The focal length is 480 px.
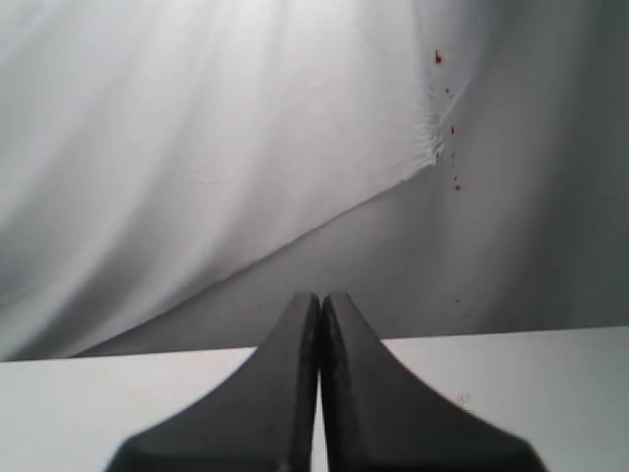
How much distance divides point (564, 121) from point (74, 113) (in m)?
0.886

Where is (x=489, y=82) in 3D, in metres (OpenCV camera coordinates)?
(0.305, -0.235, 0.844)

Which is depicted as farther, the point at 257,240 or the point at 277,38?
the point at 257,240

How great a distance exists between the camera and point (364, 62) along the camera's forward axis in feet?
2.727

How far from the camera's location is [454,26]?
2.647 feet

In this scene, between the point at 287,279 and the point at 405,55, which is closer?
the point at 405,55

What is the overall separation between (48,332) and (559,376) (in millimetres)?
980

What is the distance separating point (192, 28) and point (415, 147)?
44.5 centimetres

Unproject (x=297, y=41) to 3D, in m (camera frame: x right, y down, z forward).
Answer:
(-0.028, -0.303, 0.836)

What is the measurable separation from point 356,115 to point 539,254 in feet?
1.490

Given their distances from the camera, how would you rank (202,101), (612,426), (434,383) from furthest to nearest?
1. (202,101)
2. (434,383)
3. (612,426)

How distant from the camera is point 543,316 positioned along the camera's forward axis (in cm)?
100.4

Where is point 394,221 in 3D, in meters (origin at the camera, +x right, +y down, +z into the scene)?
(0.159, 0.007, 0.948)

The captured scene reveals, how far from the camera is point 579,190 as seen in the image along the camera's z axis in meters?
0.903

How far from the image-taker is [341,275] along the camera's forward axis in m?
0.998

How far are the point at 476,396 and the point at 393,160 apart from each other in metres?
0.451

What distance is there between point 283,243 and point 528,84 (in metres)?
0.532

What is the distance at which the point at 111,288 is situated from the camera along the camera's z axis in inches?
39.97

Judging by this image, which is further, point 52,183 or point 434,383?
point 52,183

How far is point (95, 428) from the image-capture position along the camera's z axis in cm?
62.4

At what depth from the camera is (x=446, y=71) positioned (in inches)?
32.80

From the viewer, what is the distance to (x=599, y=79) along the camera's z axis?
0.822 metres

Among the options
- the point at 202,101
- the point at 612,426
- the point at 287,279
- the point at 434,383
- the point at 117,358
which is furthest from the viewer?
the point at 287,279
